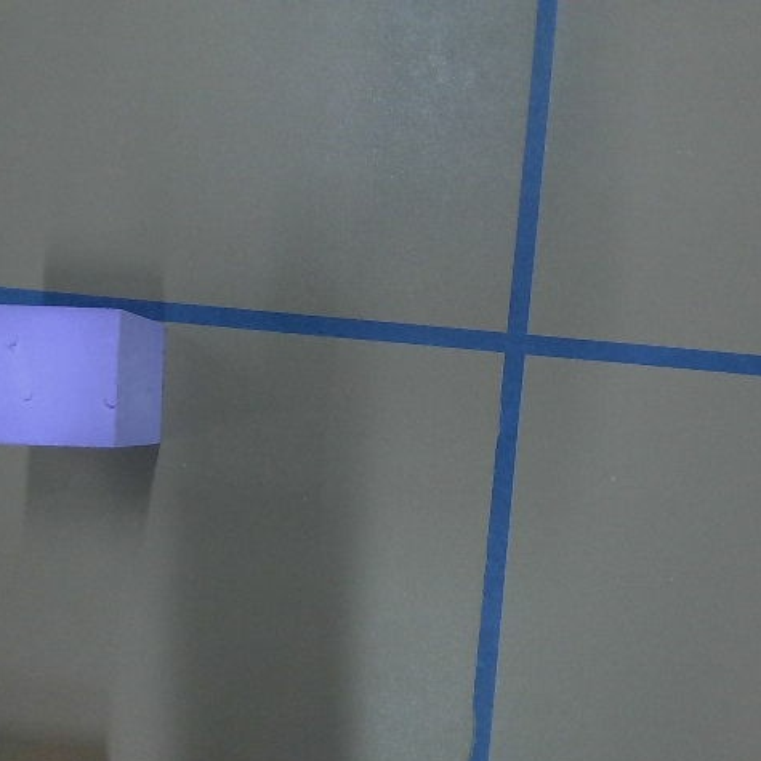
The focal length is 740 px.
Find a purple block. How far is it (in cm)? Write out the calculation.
Pixel: (69, 375)
Endpoints: (67, 444), (73, 308)
Apparent size = √((73 - 67)² + (444 - 308)²) = 136 px
Actual size ≈ 5.9 cm
Distance = focal length × actual size / apparent size = 740 × 5.9 / 136 = 32.1 cm
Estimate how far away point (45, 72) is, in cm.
38.6
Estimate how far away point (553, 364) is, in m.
0.374
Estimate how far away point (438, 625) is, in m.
0.369
